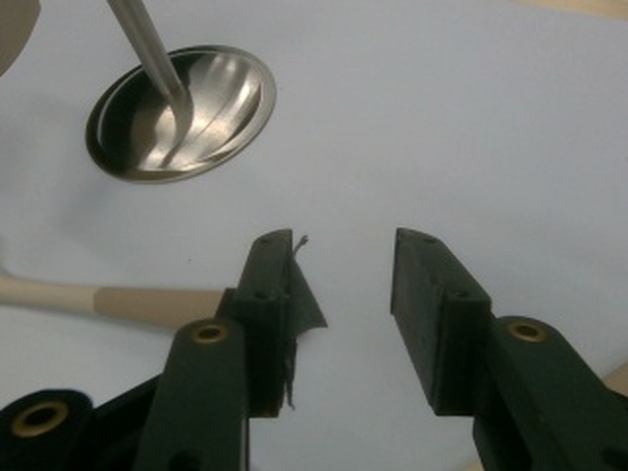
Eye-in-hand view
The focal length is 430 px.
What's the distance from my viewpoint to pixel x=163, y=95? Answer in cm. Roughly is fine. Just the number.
31

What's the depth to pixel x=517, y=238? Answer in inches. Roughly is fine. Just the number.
9

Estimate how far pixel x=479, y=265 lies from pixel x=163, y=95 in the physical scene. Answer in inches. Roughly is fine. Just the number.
10

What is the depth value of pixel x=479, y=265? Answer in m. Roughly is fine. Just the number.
0.23

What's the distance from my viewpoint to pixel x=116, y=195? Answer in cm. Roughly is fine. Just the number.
29

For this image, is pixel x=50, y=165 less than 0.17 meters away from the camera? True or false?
false

